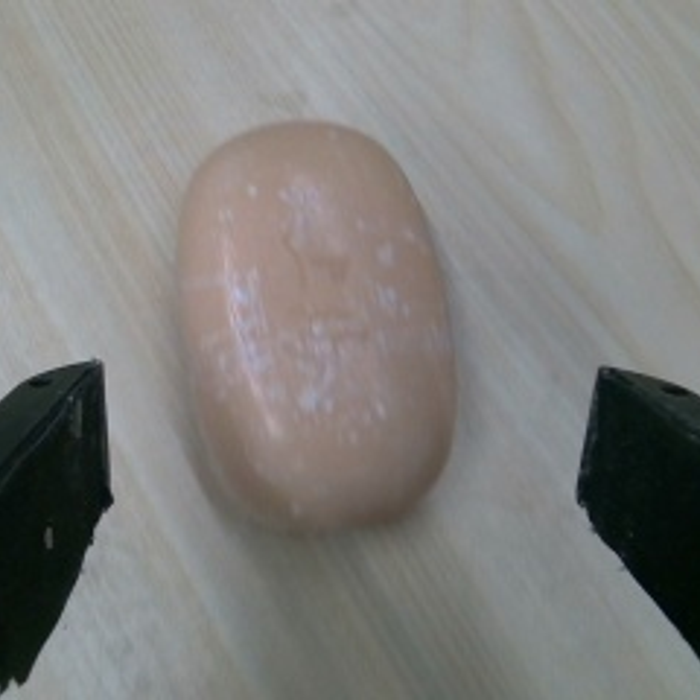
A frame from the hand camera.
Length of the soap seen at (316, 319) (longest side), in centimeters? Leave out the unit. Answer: 8.9
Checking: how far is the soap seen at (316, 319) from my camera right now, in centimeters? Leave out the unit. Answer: 12.9
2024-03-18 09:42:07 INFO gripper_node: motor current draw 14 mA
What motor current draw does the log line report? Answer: The log line reports a motor current draw of 14 mA.
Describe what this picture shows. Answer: A smooth, orange-tan bar that looks like soap lies on a light wood-grain surface, with a dark gripper finger at each side of the view.
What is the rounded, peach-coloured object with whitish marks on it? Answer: It looks like a bar of soap.
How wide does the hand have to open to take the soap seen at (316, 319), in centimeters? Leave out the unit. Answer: 5.7
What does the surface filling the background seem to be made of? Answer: It seems to be made of wood or a wood-look material, with a pale grain.
